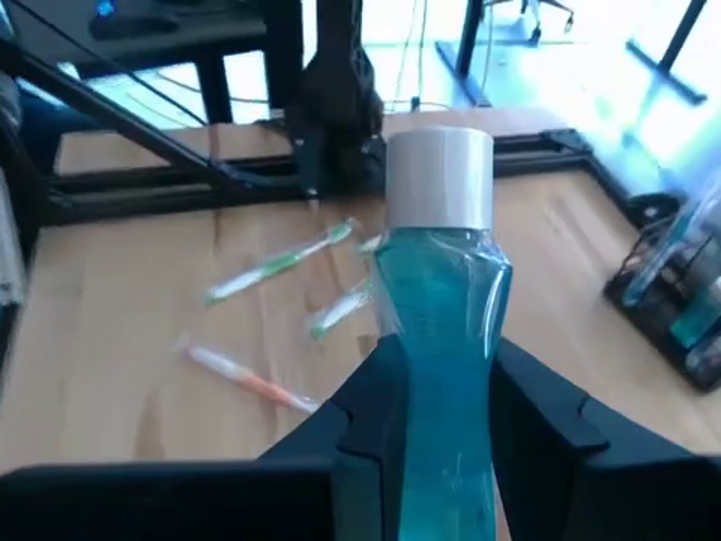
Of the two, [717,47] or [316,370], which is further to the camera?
[717,47]

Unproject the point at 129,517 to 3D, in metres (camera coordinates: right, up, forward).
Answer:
(-0.017, -0.018, 0.037)

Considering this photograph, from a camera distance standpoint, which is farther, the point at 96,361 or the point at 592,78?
the point at 592,78

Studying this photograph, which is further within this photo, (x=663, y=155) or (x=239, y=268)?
(x=663, y=155)

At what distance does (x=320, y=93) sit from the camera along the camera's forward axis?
54.7 cm

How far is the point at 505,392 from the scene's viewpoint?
8.0 centimetres

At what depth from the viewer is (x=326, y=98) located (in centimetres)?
54.7

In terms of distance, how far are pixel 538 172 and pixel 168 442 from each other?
0.59 meters

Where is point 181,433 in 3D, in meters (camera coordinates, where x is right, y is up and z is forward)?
(-0.154, -0.141, 0.433)

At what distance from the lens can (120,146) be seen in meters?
0.69

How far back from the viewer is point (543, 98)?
263.8 cm

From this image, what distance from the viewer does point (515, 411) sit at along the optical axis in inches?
2.99

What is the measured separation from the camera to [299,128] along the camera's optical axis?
2.192 ft

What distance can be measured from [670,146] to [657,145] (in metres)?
0.08

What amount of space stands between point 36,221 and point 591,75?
3105mm

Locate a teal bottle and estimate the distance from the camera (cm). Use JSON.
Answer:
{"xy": [431, 322], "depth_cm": 9.4}

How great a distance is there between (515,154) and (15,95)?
0.62m

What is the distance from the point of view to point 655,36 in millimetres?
3237
